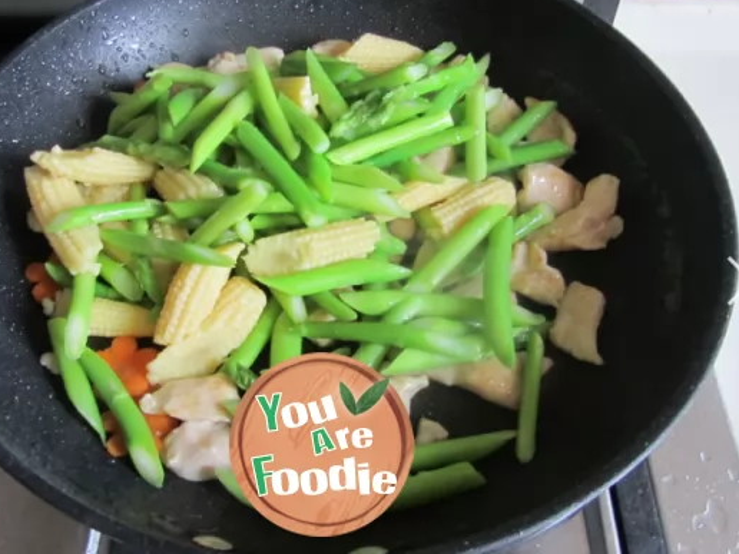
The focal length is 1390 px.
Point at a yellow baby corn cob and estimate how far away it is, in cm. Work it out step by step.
Position in the image: (312, 248)
Opposite edges: (245, 262), (380, 232)
Size in pixels = sqrt((380 - 245)^2 + (262 - 232)^2) = 138 px
Physical size: about 4.6 cm
Distance from the camera = focal length * physical size / size in pixels = 1390 * 4.6 / 138 = 46.3 cm
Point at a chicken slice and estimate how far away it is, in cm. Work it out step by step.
Position in the image: (489, 380)
Opposite edges: (427, 374), (544, 372)
Size in pixels = sqrt((544 - 427)^2 + (374 - 372)^2) = 117 px
Physical size: about 3.9 cm
Distance from the camera = focal length * physical size / size in pixels = 1390 * 3.9 / 117 = 46.3 cm
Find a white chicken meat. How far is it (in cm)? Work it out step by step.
Position in the image: (192, 398)
Opposite edges: (141, 402), (238, 394)
Size in pixels = sqrt((238 - 141)^2 + (402 - 394)^2) = 97 px
Physical size: about 3.2 cm
Distance from the camera = focal length * physical size / size in pixels = 1390 * 3.2 / 97 = 45.9 cm
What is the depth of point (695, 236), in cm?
46.4
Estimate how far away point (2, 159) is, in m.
0.494
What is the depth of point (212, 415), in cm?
44.5
